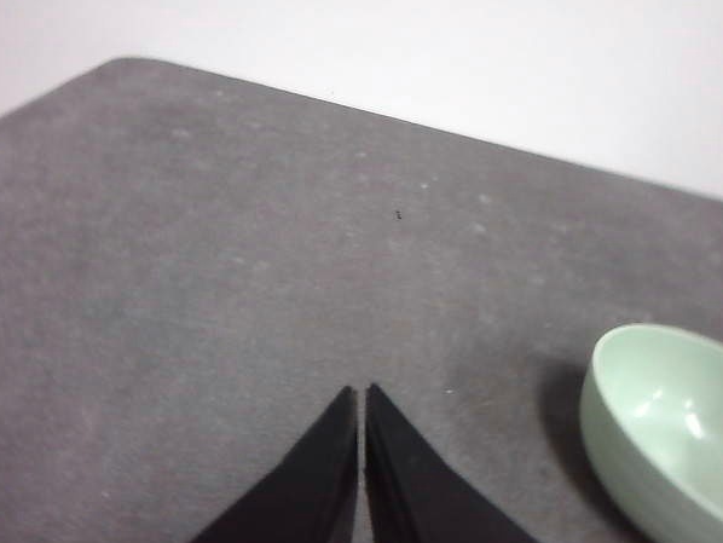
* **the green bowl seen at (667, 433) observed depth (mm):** 308
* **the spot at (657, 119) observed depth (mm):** 695
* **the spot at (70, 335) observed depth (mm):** 277
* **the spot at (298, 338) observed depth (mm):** 316
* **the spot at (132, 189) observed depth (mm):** 407
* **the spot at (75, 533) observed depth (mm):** 200
